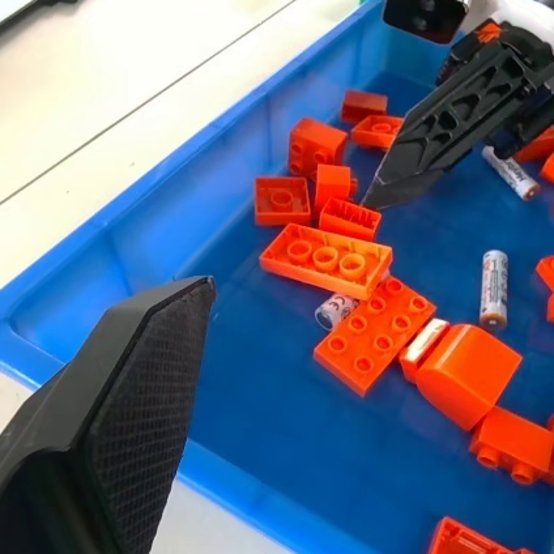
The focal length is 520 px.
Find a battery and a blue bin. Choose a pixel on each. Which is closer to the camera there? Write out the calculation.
Battery: at (525, 187), depth ~ 31.7 cm
Blue bin: at (349, 478), depth ~ 20.6 cm
Comparison: 20.6 < 31.7
Closer: blue bin
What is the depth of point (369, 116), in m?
0.34
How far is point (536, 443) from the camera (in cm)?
20.8
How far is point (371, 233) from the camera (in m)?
0.26
